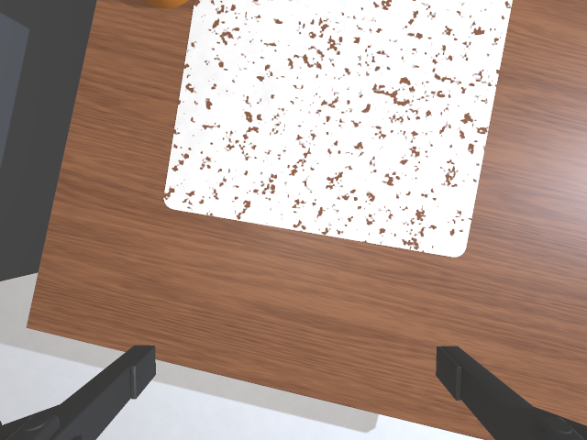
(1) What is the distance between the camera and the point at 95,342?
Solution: 401 mm
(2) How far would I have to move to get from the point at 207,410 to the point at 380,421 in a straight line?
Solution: 678 mm
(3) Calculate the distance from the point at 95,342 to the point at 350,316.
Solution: 345 mm
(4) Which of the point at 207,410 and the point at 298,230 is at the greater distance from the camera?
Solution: the point at 207,410
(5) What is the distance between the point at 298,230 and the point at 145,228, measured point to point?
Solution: 204 mm
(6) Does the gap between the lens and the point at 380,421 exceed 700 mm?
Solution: yep
